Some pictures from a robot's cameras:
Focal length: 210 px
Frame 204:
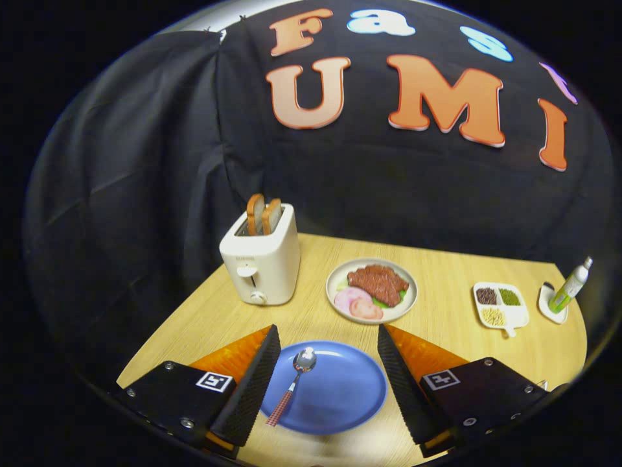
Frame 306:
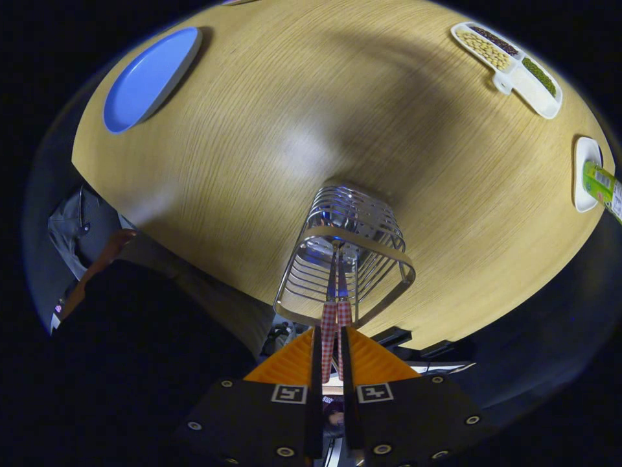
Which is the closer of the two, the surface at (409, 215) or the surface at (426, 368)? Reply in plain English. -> That's the surface at (409, 215).
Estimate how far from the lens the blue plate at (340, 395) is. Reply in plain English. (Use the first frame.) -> That's 220 millimeters.
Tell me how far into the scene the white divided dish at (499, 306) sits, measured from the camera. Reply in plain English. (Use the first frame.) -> About 306 millimeters from the camera.
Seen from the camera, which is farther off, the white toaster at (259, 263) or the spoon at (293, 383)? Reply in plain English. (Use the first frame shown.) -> Looks like the white toaster.
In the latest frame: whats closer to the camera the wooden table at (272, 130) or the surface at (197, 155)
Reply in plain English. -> Looks like the wooden table at (272, 130).
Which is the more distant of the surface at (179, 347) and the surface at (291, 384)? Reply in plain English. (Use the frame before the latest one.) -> I think the surface at (179, 347).
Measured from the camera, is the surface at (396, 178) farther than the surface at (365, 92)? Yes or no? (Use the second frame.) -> yes
